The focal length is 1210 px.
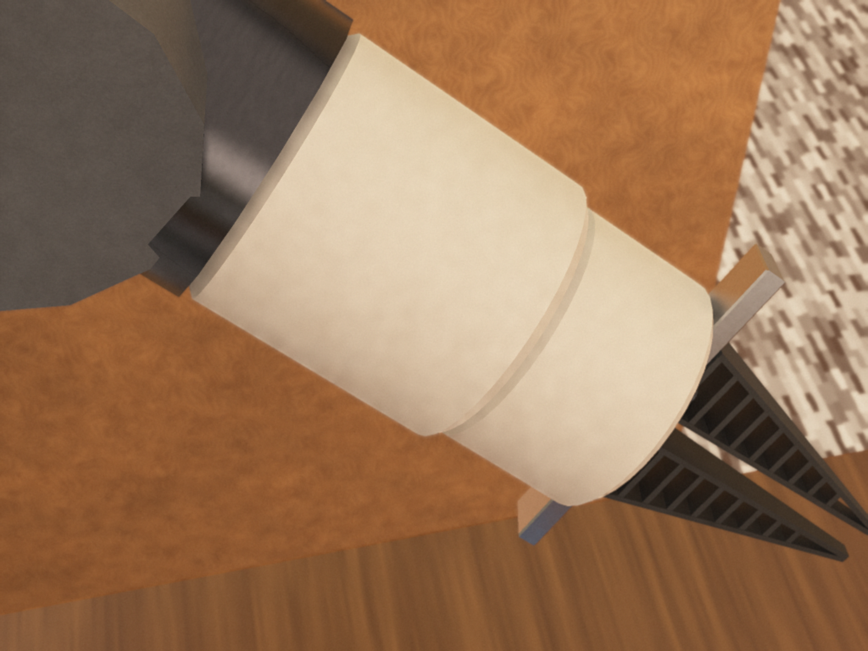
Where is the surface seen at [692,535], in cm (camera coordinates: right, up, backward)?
(9.5, -7.7, -44.5)

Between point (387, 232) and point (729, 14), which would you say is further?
point (729, 14)

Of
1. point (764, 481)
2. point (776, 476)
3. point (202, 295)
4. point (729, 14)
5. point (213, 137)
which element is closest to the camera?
point (213, 137)

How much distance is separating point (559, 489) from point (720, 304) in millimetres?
59

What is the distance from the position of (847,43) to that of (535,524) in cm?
180.0

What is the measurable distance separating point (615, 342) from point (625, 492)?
58 mm

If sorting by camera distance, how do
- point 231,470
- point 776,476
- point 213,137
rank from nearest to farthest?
point 213,137 → point 776,476 → point 231,470

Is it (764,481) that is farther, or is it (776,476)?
(764,481)

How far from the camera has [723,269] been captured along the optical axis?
1.63m

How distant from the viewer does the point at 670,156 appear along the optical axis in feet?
2.56

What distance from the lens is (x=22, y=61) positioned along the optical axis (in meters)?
0.21

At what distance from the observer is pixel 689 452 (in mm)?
312

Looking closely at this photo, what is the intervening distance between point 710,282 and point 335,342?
66.6cm

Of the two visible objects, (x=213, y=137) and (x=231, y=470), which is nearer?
(x=213, y=137)

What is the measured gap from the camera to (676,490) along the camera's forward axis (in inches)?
12.40

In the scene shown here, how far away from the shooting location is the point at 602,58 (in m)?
0.71

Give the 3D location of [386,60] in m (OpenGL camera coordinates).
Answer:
(-0.010, 0.058, -0.266)

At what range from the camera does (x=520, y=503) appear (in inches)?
12.97

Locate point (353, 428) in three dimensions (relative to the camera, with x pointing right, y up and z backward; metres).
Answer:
(-0.063, -0.080, -0.940)

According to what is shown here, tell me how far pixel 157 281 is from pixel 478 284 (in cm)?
7.2

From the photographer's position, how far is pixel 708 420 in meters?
0.31

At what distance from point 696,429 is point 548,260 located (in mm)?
69

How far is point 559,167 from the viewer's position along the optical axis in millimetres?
768
